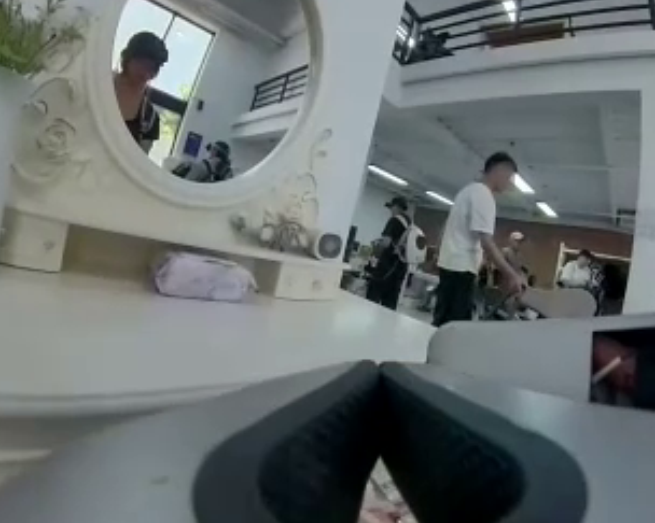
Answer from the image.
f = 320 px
Comparing the point at 177,22 and the point at 360,388, the smaller distance from the camera belongs to the point at 360,388.
Comparing the point at 182,134 and the point at 475,366, the smaller distance from the camera belongs to the point at 475,366.
Comparing the point at 593,394 and the point at 229,41, the smaller distance from the camera belongs to the point at 593,394.
The estimated depth of the point at 199,9 from the camera is 52.3 cm.
